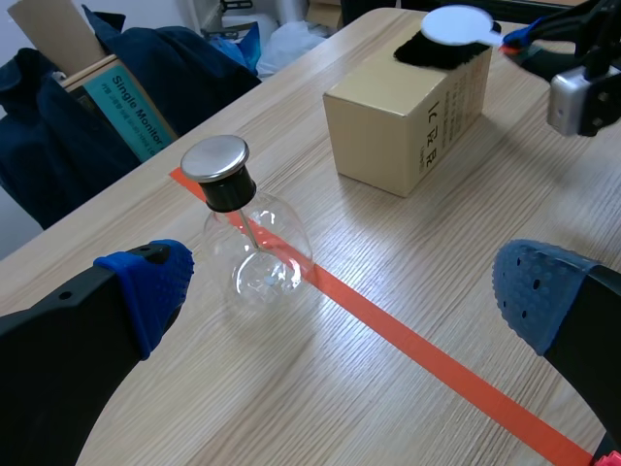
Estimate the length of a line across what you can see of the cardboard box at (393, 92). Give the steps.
Actual size ≈ 13.3 cm
Edges: (362, 64), (451, 144)
Size in pixels = sqrt((451 - 362)^2 + (144 - 64)^2) = 120 px
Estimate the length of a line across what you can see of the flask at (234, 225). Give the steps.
Actual size ≈ 7.7 cm
Edges: (203, 237), (288, 205)
Size in pixels = sqrt((288 - 203)^2 + (237 - 205)^2) = 91 px
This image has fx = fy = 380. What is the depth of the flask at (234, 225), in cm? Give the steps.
Depth = focal length * actual size / size in pixels = 380 * 7.7 / 91 = 32.2 cm
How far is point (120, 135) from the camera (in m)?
0.577
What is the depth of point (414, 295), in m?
0.335
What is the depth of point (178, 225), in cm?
45.4
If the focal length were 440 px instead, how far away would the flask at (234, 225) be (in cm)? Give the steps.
Depth = focal length * actual size / size in pixels = 440 * 7.7 / 91 = 37.2 cm
